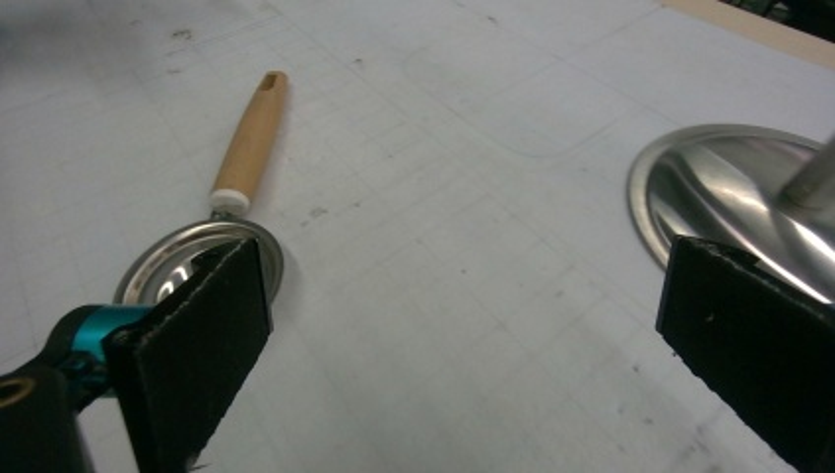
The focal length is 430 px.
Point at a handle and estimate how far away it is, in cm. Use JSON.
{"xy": [251, 146], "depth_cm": 23.5}
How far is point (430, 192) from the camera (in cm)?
23.3
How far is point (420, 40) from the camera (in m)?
0.330
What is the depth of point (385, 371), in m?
0.174
